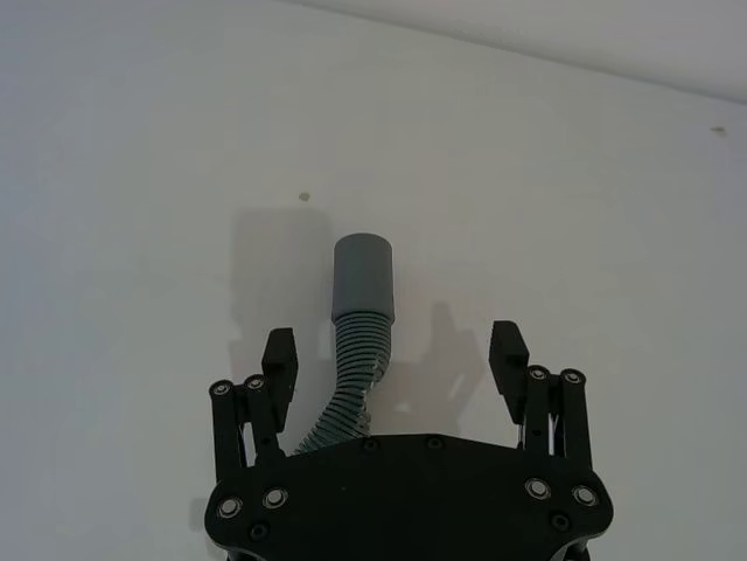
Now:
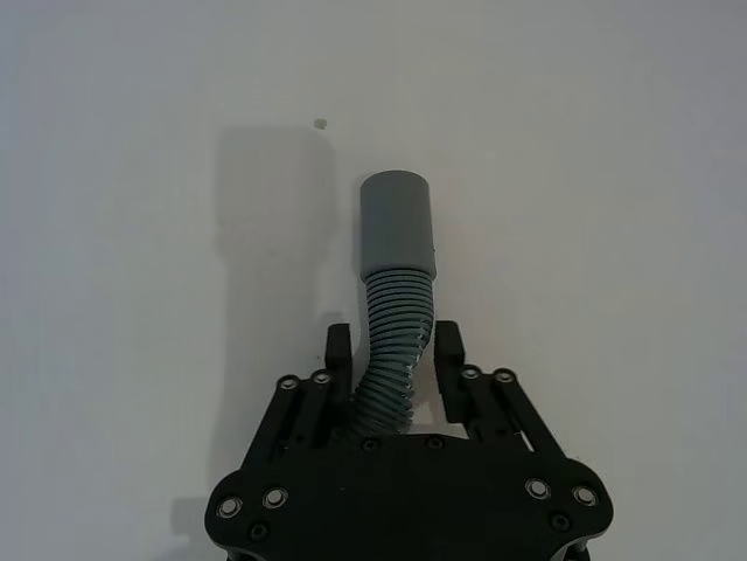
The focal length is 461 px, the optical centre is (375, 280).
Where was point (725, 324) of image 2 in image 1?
[649, 360]
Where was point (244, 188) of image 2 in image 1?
[238, 250]
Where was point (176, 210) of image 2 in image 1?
[182, 268]
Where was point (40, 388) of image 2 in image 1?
[60, 416]
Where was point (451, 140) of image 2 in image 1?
[411, 209]
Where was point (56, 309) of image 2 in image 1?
[78, 349]
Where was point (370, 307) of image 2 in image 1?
[337, 344]
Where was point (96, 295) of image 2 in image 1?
[112, 337]
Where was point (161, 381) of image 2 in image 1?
[162, 410]
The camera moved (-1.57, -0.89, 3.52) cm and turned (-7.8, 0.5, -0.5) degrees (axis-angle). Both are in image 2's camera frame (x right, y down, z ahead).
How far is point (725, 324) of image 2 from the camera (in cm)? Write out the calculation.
Same point in image 1: (649, 360)
Lens distortion: small
With the camera's turn undone = (649, 360) rotated by (7.8, -0.5, 0.5) degrees = (639, 299)
Shift in x = 639 - 725 = -86 px
Pixels from centre = 639 - 375 = 264 px
Depth = (focal length * move right - pixels from centre * move ahead) / shift = (461 * (-1.57) - 264 * 3.52) / (-86) = (-723.77 - 929.28) / (-86) = -1653.05 / (-86) = 19.2 cm
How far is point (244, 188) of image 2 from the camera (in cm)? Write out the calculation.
Same point in image 1: (238, 250)
Lens distortion: small
With the camera's turn undone = (238, 250) rotated by (7.8, -0.5, 0.5) degrees = (232, 185)
Shift in x = 232 - 244 = -12 px
Pixels from centre = 232 - 375 = -143 px
Depth = (focal length * move right - pixels from centre * move ahead) / shift = (461 * (-1.57) - (-143) * 3.52) / (-12) = (-723.77 - (-503.36)) / (-12) = -220.41 / (-12) = 18.4 cm
